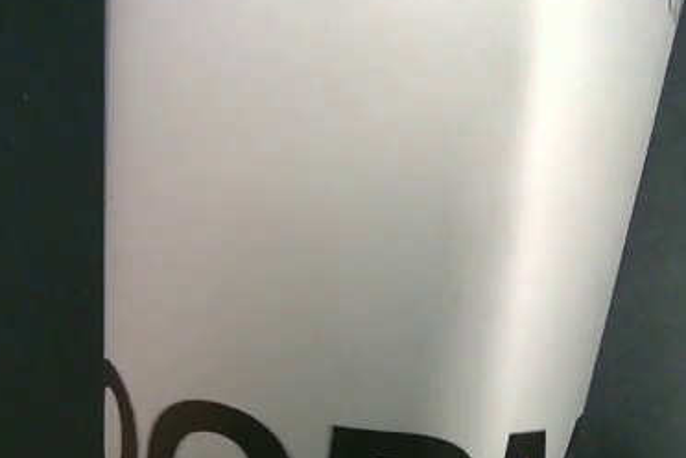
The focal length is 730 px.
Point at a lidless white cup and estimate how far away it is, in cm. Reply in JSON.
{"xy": [388, 54], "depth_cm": 6.8}
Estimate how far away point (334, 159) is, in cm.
7.0
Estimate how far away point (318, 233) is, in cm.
7.1
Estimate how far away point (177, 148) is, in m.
0.073
